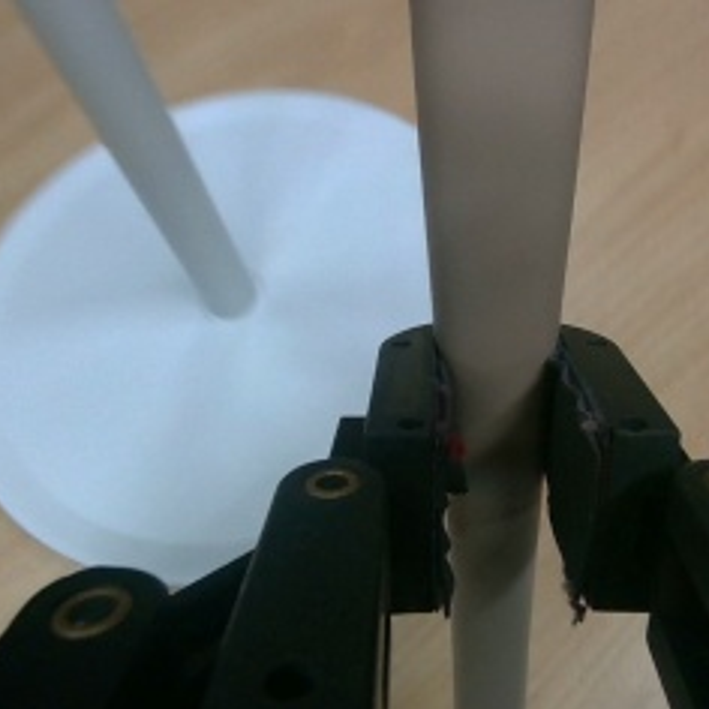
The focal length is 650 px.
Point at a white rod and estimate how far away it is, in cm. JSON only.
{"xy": [79, 31], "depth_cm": 13.9}
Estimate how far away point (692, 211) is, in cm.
26.2
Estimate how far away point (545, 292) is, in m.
0.084
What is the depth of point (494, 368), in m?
0.090
